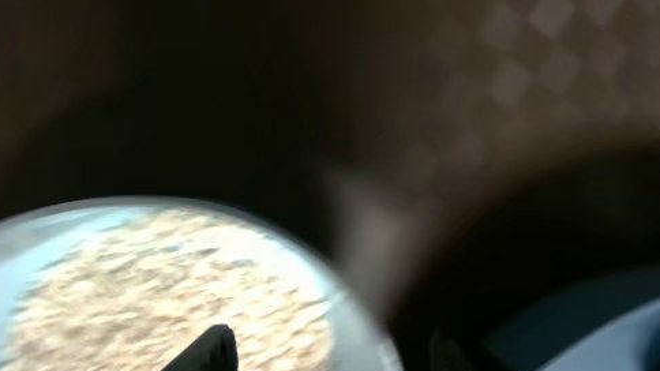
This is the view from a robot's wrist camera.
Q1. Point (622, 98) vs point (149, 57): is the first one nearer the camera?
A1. no

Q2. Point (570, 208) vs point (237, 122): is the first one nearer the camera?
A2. no

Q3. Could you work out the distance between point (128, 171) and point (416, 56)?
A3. About 9.2 centimetres apart.

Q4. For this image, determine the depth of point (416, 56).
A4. Its depth is about 13.4 centimetres.

